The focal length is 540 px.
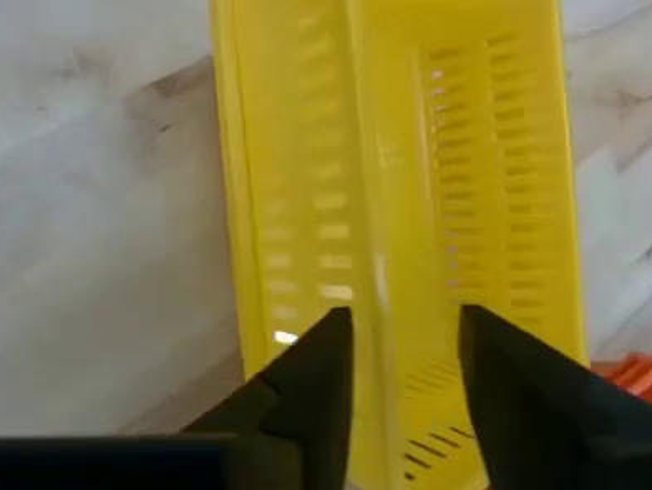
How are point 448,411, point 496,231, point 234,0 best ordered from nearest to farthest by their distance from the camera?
1. point 234,0
2. point 448,411
3. point 496,231

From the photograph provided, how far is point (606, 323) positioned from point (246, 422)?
11.60 inches

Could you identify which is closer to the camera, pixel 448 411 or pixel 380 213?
pixel 380 213

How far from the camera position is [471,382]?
0.10 metres

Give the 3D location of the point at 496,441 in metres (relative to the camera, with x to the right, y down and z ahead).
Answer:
(0.027, 0.031, 0.084)

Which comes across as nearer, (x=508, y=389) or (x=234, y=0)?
(x=508, y=389)

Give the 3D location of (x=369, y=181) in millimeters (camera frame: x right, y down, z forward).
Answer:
(9, -14, 115)

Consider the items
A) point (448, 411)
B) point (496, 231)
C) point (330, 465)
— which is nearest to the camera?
point (330, 465)

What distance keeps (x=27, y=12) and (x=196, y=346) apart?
0.14 m

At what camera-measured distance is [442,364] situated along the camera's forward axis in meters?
0.21

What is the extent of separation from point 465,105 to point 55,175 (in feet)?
0.51

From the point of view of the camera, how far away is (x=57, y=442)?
0.04 meters

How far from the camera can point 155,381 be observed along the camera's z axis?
21.0cm

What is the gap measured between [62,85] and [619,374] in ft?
0.81

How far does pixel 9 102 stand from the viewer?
18.9 cm

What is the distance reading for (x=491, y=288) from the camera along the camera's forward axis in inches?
8.17

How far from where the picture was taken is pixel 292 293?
0.14 meters

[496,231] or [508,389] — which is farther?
[496,231]

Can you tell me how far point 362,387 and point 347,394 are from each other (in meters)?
0.03

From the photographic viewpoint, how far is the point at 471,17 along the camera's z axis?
0.19 m

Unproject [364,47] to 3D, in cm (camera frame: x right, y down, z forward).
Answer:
(0.8, -4.3, 11.5)

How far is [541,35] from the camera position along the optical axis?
7.19 inches

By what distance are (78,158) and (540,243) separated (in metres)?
0.17
